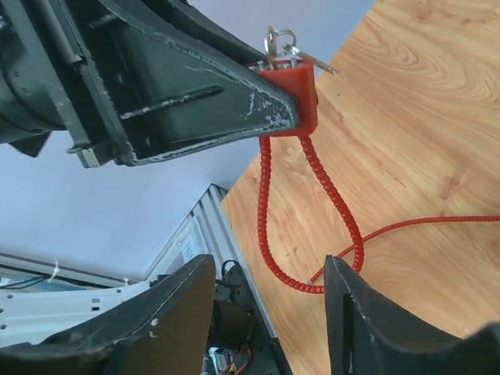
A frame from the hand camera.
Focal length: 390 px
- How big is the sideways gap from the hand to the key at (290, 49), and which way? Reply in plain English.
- The left-right offset of the key at (290, 49) with respect to the end effector is 1 cm to the right.
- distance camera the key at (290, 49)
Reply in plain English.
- Relative to the camera, the key at (290, 49) sits at a depth of 17 cm.
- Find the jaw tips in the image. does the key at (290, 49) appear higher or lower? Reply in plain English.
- In the image, the key at (290, 49) appears higher than the jaw tips.
